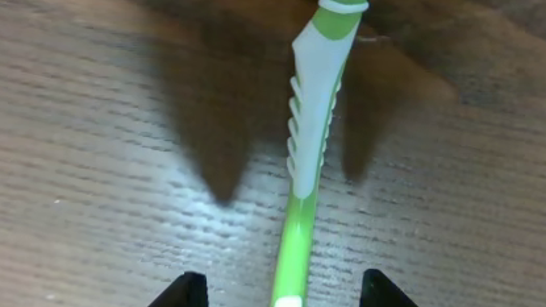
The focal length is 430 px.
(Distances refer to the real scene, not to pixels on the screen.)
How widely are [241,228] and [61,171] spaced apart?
5.0 centimetres

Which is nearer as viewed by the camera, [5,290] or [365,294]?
[365,294]

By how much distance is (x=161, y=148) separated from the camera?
10.7 centimetres

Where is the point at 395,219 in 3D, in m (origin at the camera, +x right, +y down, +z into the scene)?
(0.032, 0.017, 0.114)

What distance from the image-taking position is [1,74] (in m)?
0.100

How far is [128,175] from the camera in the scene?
11.1 cm

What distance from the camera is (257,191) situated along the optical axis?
0.112m

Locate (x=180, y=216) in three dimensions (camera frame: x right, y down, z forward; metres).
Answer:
(-0.025, 0.017, 0.116)

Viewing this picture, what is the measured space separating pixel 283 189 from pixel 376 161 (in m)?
0.025

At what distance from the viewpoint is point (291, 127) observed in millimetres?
92

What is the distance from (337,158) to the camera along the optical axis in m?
0.107

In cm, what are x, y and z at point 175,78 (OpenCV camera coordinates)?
(-2.3, -1.7, 9.8)

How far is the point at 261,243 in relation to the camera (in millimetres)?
119

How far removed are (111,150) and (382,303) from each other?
0.241 ft

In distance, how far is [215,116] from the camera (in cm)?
10.2

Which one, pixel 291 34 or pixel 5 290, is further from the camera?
pixel 5 290

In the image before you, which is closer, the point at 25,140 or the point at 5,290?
the point at 25,140

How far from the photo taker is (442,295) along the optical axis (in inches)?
4.96

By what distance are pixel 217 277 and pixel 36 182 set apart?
0.056 m

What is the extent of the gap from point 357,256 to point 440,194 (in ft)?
0.093

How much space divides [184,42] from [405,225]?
2.89 inches
